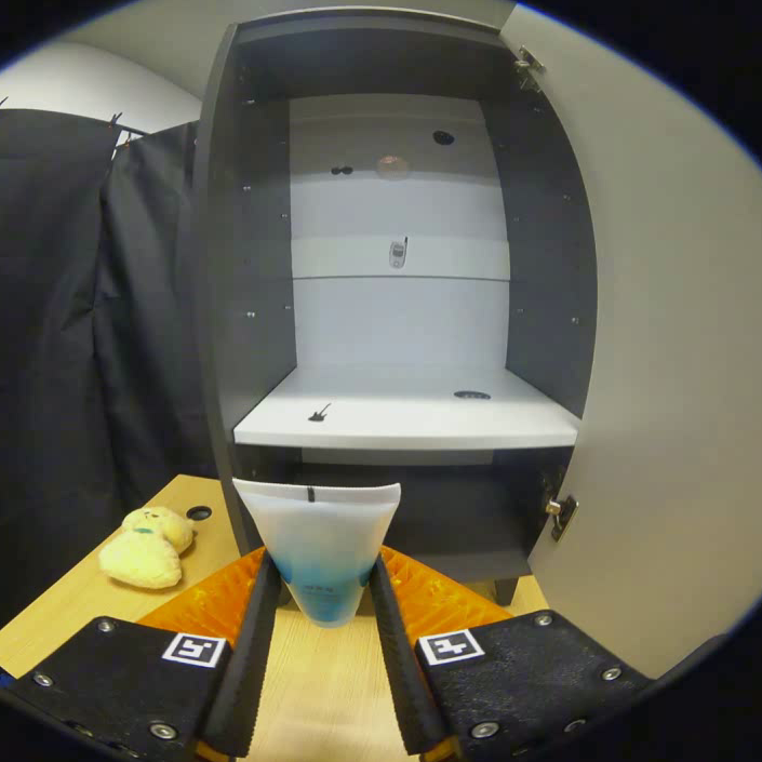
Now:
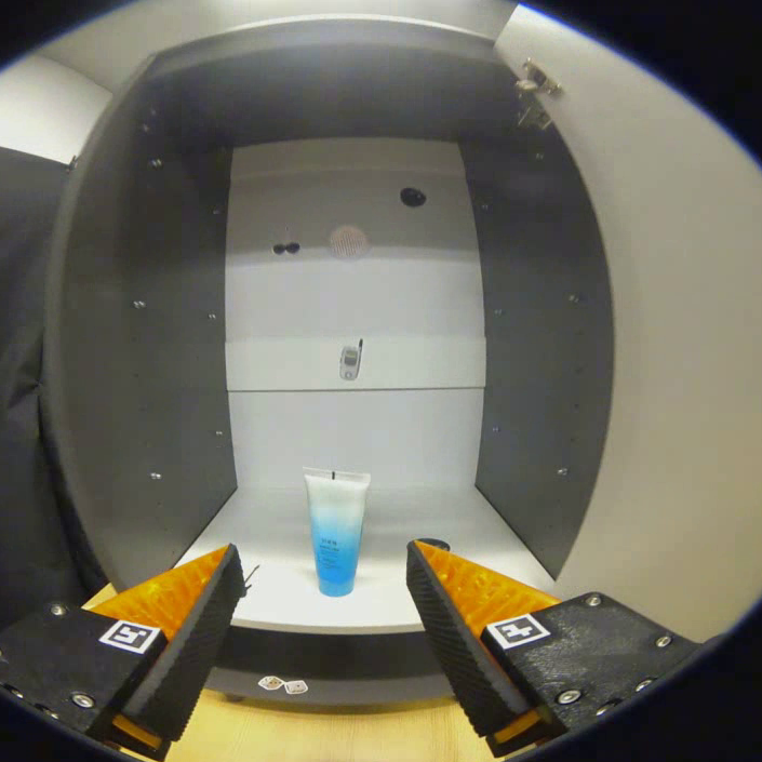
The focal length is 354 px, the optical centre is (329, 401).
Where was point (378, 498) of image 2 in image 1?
hidden
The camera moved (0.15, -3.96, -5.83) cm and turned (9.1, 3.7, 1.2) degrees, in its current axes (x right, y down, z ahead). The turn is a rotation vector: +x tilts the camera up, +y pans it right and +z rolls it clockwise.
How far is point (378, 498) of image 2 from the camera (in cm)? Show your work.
Same point in image 1: hidden, so can't triangulate
Depth by eye ≈ 49.3 cm
